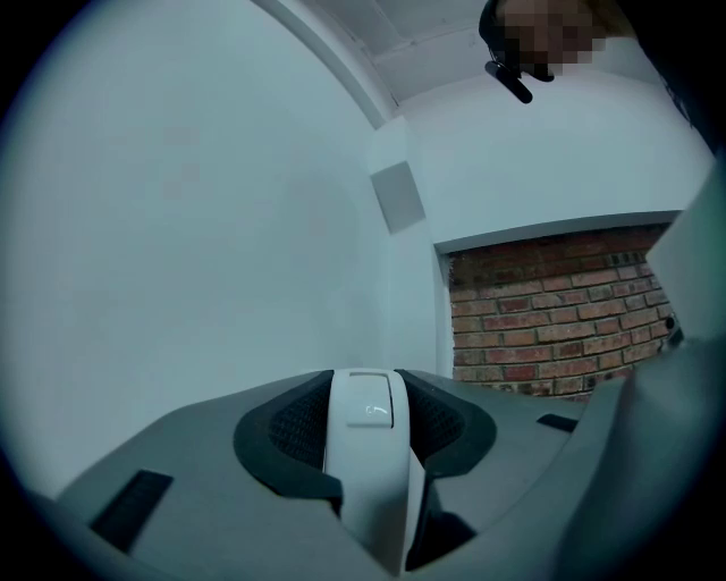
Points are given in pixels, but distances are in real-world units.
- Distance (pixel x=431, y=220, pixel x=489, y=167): 352 millimetres.
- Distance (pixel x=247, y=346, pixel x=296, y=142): 403 millimetres.
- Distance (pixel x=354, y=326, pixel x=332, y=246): 183 millimetres.
